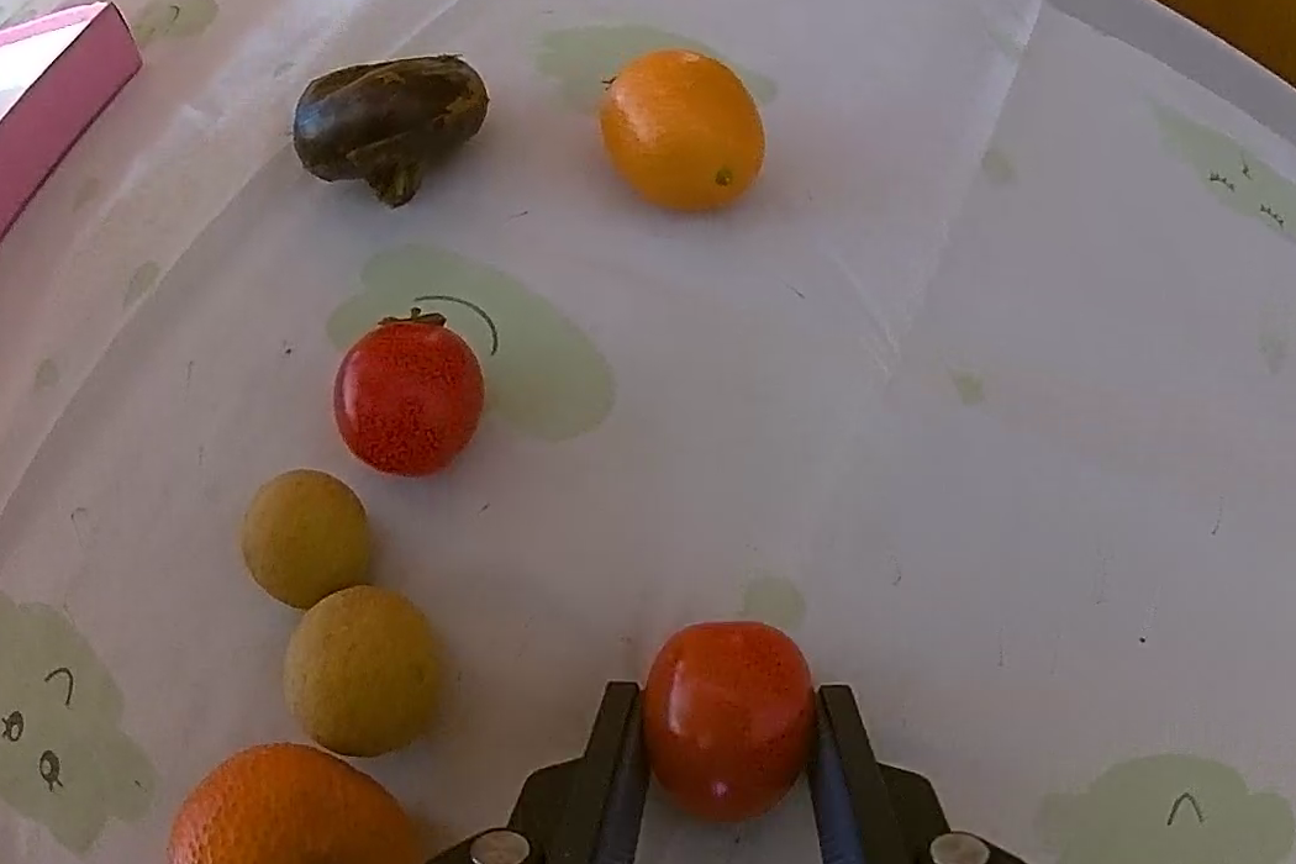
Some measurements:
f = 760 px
If you cut out the tan round fruit at pixel column 362, row 659 and the red tomato at pixel column 726, row 704 and pasted them in a row reversing their left-to-right order, which would be leftmost, the red tomato at pixel column 726, row 704 or the tan round fruit at pixel column 362, row 659?
=> the red tomato
If your gaze crosses the photo side to side and lands on the red tomato at pixel column 726, row 704 later than the wrinkled dark fruit at pixel column 375, row 125, which edge is it heading toward, left or right?
=> right
Does the tan round fruit at pixel column 362, row 659 lie within pixel columns width / 2 to width?
=> no
If you cropped rows off the bottom of the photo one at a time, which of the wrinkled dark fruit at pixel column 375, row 125 or the red tomato at pixel column 726, row 704 would disappear first?
=> the red tomato
